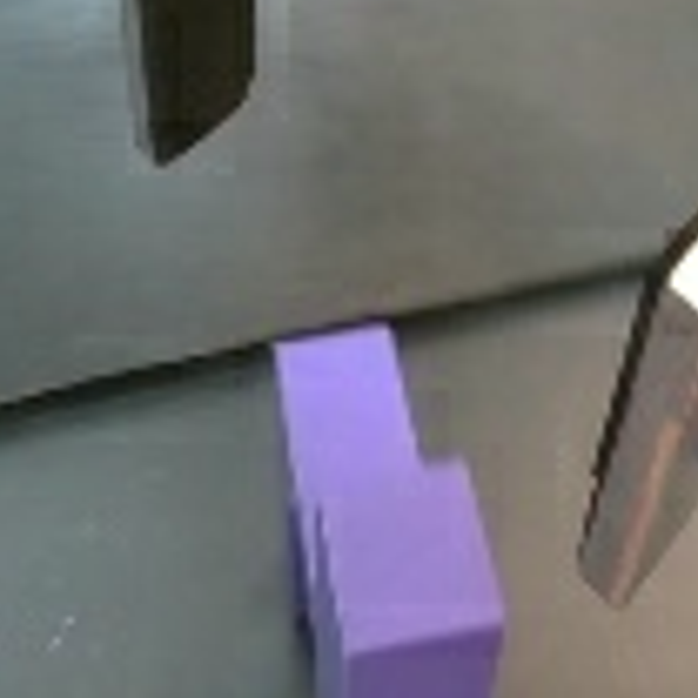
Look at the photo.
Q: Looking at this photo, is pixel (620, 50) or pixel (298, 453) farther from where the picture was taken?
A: pixel (620, 50)
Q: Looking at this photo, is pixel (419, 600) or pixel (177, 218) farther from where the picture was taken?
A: pixel (177, 218)
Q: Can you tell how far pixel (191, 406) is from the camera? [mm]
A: 351 mm
